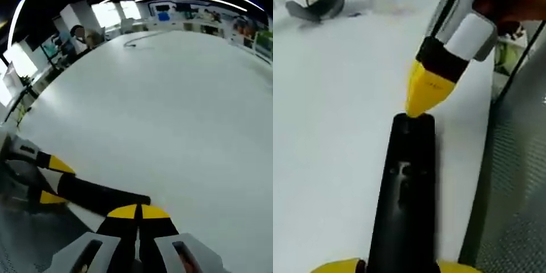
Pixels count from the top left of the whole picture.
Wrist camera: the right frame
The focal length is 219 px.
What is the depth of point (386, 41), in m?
0.358
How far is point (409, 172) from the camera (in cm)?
13.9
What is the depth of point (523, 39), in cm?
87.7
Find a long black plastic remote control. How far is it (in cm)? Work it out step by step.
Position in the image: (403, 206)
Opposite edges: (378, 203), (434, 209)
Size in pixels = sqrt((434 - 378)^2 + (209 - 203)^2) = 56 px
True size: about 3.4 cm
Distance = focal length * true size / size in pixels = 219 * 3.4 / 56 = 13.3 cm
